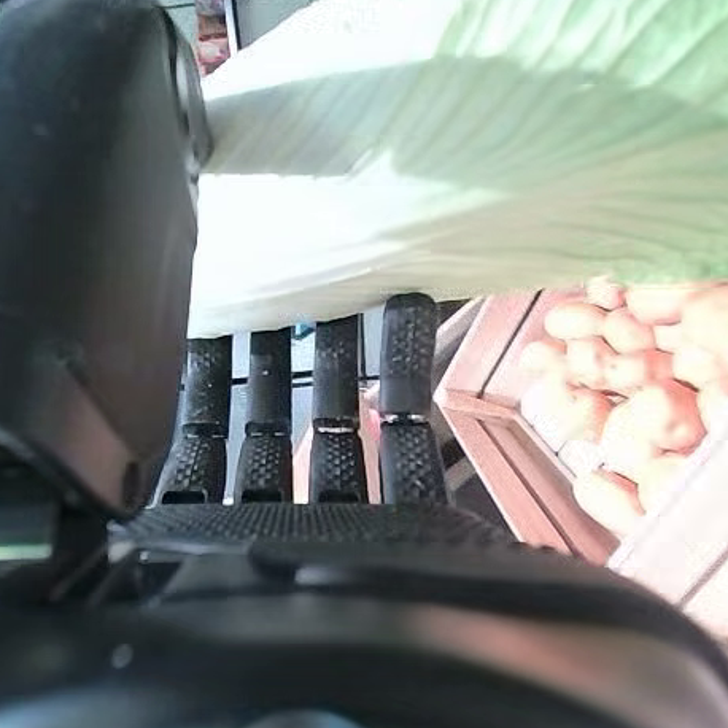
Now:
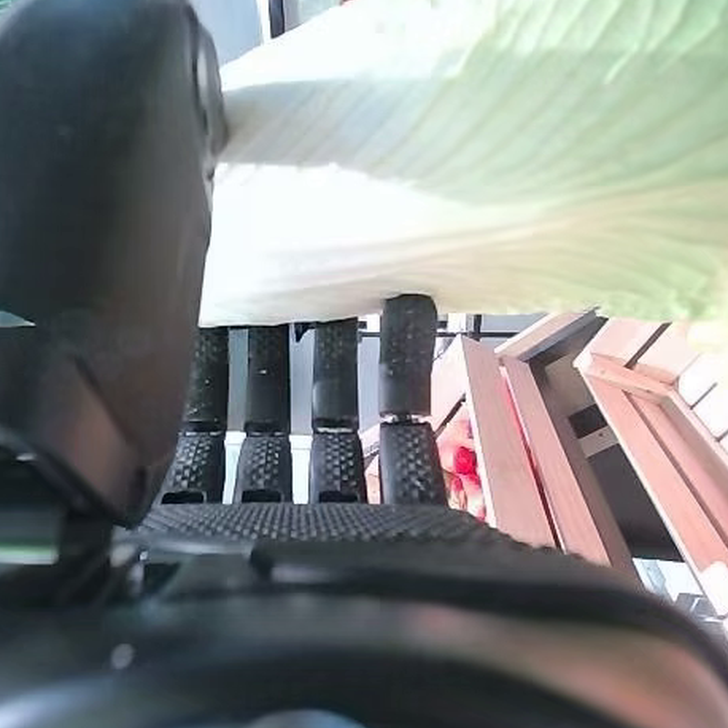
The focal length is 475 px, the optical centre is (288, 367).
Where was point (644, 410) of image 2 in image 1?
[496, 435]
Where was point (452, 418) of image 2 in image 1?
hidden
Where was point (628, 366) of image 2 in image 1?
[478, 396]
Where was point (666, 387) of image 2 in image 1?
[511, 411]
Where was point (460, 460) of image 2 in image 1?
hidden
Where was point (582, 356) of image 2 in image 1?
[439, 392]
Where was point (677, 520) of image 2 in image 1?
[528, 535]
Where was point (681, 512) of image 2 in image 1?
[530, 526]
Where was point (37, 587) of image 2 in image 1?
on the gripper
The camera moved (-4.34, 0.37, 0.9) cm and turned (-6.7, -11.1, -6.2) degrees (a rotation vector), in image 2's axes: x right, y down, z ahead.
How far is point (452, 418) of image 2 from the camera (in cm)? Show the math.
In image 1: hidden, so can't triangulate
Depth ≈ 81.5 cm
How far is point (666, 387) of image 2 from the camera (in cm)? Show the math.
In image 1: (511, 411)
Lens distortion: small
Corrected for the turn = (511, 411) rotated by (6.7, 11.1, 6.2) degrees = (630, 389)
Disparity in x = 630 − 666 = -36 px
Pixels from centre = 630 − 288 = 342 px
Depth = (focal length × move right − pixels from centre × move ahead) ÷ disparity = (475 × (-4.34) − 342 × 0.9) ÷ (-36) = (-2061.5 − 307.8) ÷ (-36) = -2369.3 ÷ (-36) = 65.8 cm
